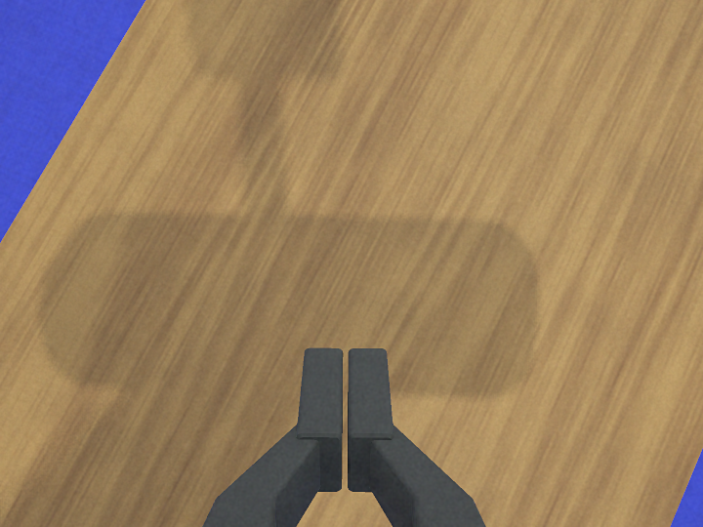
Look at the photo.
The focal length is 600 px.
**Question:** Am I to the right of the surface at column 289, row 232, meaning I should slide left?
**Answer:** Yes

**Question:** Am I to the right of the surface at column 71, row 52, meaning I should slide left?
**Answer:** Yes

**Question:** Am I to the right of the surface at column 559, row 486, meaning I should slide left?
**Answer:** No

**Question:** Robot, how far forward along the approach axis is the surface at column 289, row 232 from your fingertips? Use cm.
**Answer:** About 10.6 centimetres along the axis.

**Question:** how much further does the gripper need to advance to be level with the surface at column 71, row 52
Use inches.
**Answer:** Approx. 6.3 inches.

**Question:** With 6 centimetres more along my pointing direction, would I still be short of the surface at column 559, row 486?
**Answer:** No

